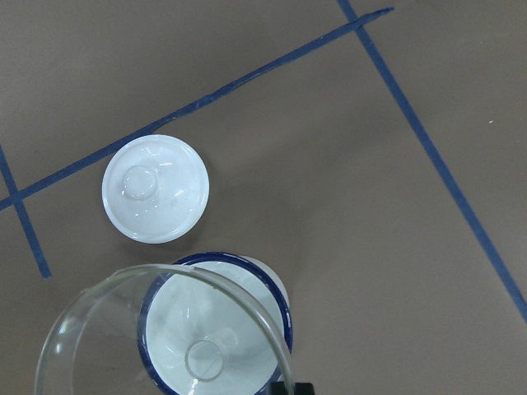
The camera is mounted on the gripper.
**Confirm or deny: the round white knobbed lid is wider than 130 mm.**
No

